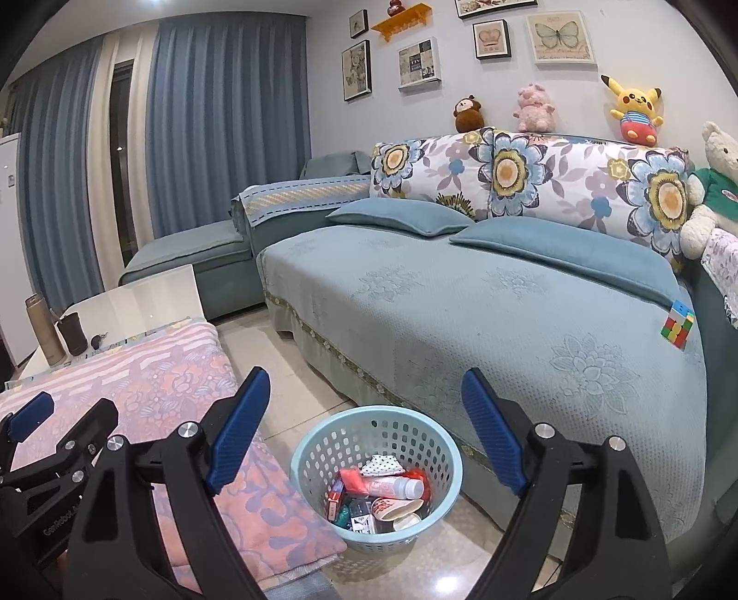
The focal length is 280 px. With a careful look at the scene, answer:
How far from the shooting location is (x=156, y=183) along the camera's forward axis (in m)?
1.67

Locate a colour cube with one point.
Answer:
(675, 325)

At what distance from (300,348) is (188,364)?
0.61 metres

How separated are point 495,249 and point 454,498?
0.60 m

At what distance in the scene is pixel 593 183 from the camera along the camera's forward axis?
0.57 meters

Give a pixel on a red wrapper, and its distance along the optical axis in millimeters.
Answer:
(353, 480), 475 millimeters

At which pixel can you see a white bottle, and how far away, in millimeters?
(392,487), 442 millimeters

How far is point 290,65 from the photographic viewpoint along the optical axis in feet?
6.32

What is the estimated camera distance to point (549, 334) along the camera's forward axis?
0.38 meters

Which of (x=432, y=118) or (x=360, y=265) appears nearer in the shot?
(x=360, y=265)

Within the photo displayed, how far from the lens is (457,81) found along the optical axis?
1072 mm

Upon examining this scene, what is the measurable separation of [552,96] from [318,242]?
1.14 m

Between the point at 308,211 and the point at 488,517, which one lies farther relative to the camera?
the point at 308,211

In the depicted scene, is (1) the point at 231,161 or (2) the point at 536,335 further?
(1) the point at 231,161

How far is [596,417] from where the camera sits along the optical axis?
0.24m

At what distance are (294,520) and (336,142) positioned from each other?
235.8 cm

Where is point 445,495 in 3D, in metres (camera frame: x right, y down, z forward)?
(0.124, 0.312, 0.365)

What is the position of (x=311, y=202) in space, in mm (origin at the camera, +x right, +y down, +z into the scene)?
(-263, -452, 1254)

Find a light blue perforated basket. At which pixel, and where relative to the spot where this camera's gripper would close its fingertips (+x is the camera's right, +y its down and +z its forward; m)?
(318, 445), offset (-0.090, 0.225, 0.331)

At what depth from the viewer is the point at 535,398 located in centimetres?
31.7

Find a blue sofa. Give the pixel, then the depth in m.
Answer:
(461, 314), 0.482 m

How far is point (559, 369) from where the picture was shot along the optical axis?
1.050 ft
